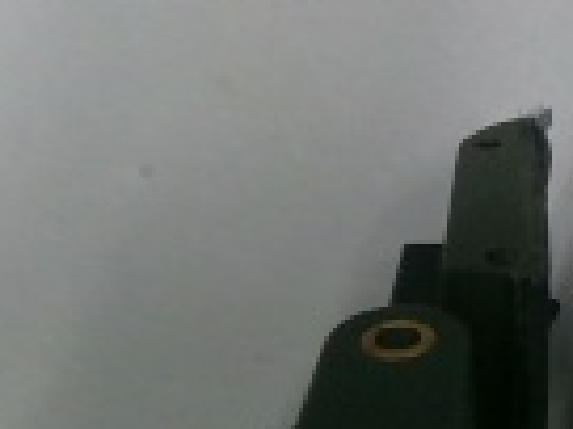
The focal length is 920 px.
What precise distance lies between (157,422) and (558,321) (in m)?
0.052

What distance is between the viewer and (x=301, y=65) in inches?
5.41

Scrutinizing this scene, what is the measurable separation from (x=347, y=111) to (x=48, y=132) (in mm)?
42

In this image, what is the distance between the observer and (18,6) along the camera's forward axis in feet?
0.491

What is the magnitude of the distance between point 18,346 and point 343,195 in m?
0.045

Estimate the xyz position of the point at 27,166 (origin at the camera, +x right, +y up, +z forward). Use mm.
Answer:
(-35, 7, 140)

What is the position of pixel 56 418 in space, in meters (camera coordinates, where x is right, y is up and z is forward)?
(-0.027, -0.025, 0.127)

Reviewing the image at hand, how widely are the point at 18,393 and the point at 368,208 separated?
0.049 metres

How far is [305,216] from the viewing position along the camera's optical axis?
129 mm

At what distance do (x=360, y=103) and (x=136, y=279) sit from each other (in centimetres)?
3.8

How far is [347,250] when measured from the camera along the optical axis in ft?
0.414

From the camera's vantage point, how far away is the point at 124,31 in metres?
0.145

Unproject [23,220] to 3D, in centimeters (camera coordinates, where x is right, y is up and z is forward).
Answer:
(-3.4, 0.0, 13.7)

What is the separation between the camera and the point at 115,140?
13.9cm

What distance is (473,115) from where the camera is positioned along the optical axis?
12.9 centimetres

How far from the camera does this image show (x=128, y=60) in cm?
14.3

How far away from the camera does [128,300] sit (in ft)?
0.427

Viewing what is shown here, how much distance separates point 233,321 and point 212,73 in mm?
37
